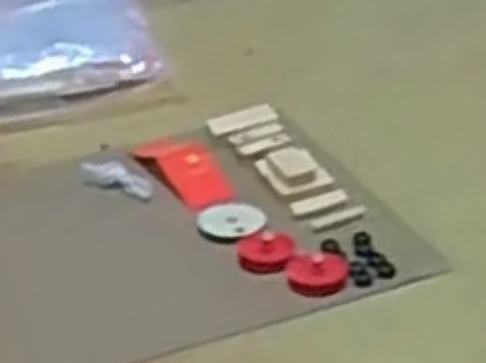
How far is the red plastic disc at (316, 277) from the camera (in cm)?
63.7
